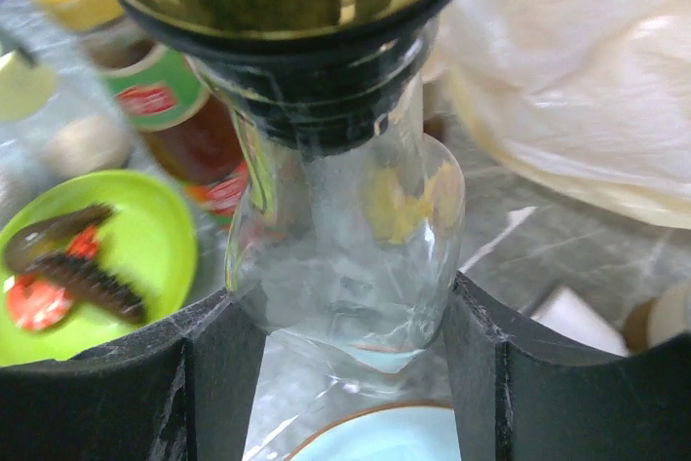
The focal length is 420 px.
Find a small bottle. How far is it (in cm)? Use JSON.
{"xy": [5, 81], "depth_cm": 24.4}
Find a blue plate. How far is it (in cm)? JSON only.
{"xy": [395, 432], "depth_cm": 23.5}
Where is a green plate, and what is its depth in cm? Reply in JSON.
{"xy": [148, 232], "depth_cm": 30.6}
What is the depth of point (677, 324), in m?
0.196
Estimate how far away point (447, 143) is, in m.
0.328
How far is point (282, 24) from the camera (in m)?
0.049
